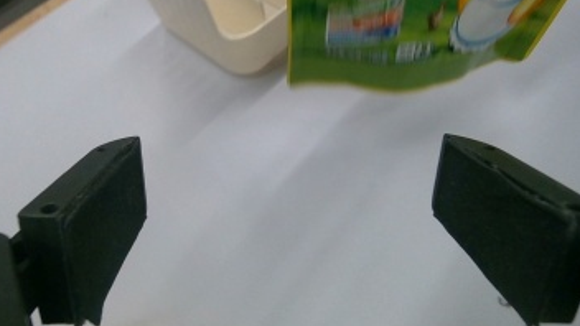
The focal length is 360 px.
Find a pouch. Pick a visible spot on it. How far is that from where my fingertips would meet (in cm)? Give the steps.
Where the fingertips would meet: pixel (285, 153), depth ≈ 11.2 cm
Pouch: pixel (430, 10), depth ≈ 17.4 cm
Forward = object depth - fingertip depth = 17.4 - 11.2 = 6.2 cm
Right of the fingertips ≈ 7.8 cm
Down from the fingertips ≈ -6.7 cm
Total distance = √(forward² + right² + down²) = √(6.2² + 7.8² + (-6.7)²) = 12.0 cm
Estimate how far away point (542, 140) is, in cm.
22.5
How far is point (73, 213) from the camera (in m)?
0.064
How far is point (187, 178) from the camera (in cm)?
25.0
